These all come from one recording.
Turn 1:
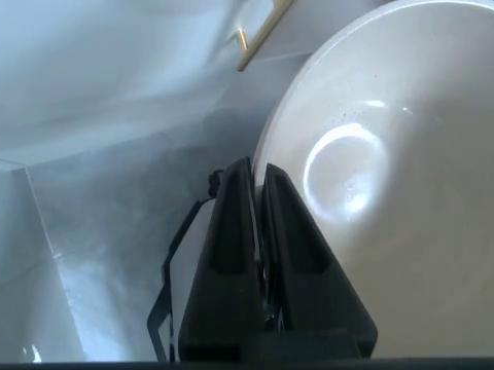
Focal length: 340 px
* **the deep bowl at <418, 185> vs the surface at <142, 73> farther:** surface at <142, 73>
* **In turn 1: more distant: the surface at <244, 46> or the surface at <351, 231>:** surface at <244, 46>
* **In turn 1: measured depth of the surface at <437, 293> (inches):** 6
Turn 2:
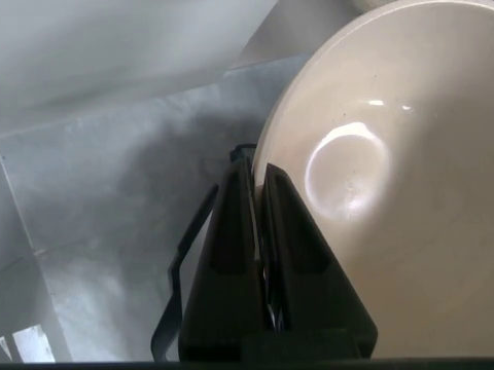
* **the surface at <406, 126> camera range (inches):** 6
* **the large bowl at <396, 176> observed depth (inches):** 7
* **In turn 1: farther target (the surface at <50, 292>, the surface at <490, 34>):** surface at <50, 292>
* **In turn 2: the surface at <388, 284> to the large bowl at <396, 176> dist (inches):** 2
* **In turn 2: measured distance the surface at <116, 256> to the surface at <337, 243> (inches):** 22
